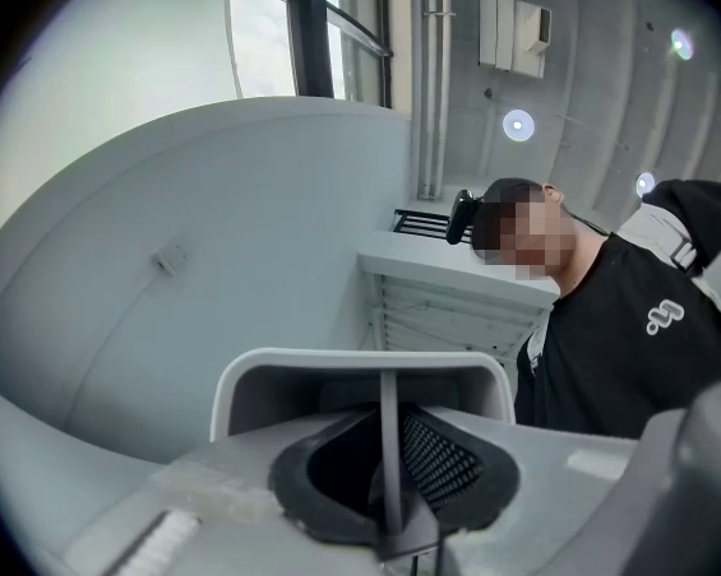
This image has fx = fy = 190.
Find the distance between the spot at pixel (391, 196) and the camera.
It's 2.17 meters away.
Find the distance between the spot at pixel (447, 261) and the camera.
It's 1.49 meters away.
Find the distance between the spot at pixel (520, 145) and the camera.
It's 2.00 meters away.
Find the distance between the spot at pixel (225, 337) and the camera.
It's 0.66 meters away.
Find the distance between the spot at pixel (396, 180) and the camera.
It's 2.21 meters away.
